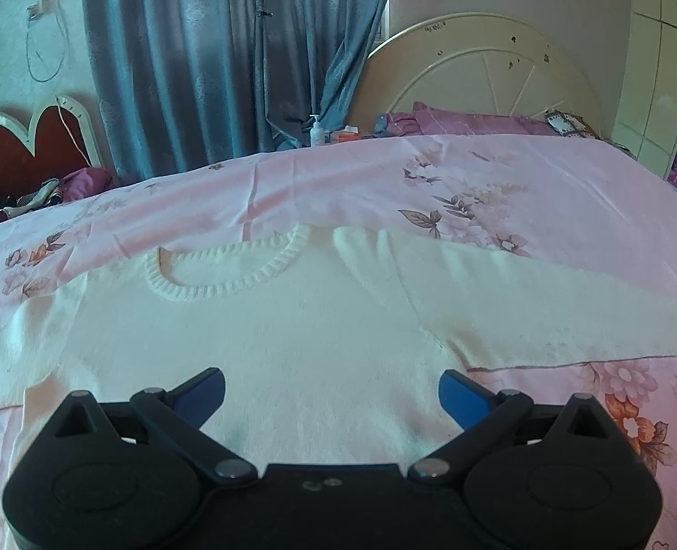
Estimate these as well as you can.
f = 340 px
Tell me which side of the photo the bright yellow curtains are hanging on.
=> Left of centre, but they're blue-grey.
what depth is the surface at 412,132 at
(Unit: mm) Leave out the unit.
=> 1450
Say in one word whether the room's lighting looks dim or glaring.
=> Dim
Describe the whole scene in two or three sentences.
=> A pale knitted sweater is spread out on a bed with a pink floral cover in a bedroom. Behind it are a curved cream headboard, blue-grey curtains and a few small items, including a white pump bottle. The black gripper with blue-tipped fingers is in the foreground.
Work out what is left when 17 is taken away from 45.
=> 28
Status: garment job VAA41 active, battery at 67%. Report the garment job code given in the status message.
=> The garment job code is VAA41.
